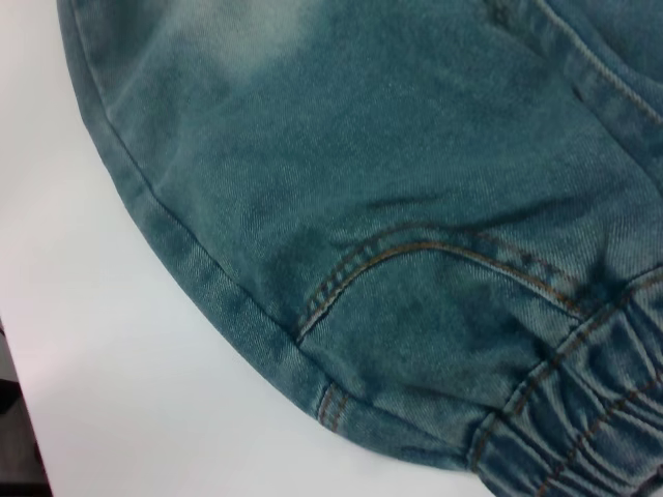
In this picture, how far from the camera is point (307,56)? The distance from the camera to point (307,56) is 0.311 m.
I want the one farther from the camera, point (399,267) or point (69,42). Of point (399,267) and point (69,42), the one sitting further away is point (69,42).
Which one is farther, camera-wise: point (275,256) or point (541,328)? Of point (275,256) and point (541,328), the one farther from the camera is point (275,256).
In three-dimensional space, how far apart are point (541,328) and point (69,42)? A straight line from point (541,328) to point (69,42) would be 0.321 m long.
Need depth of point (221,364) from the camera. The depth of point (221,364) is 0.272 m.
